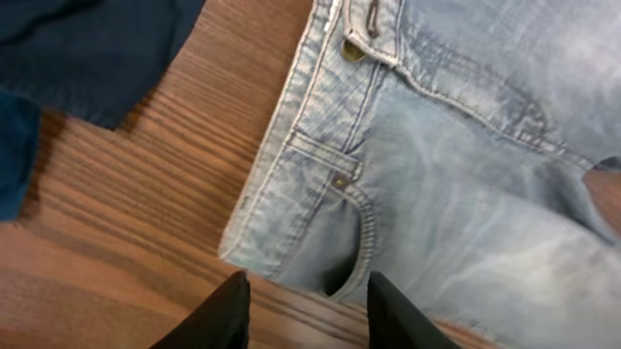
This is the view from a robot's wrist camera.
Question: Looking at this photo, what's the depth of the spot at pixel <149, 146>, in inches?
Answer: Approximately 7.9 inches

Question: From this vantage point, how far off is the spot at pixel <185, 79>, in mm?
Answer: Approximately 195 millimetres

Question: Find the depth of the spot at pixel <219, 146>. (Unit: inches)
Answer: Approximately 8.3 inches

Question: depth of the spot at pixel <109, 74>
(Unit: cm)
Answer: Approximately 16.9 centimetres

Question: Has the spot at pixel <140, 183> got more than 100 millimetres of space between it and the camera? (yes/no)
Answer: Yes

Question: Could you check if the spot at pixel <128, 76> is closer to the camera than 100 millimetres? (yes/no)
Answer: No

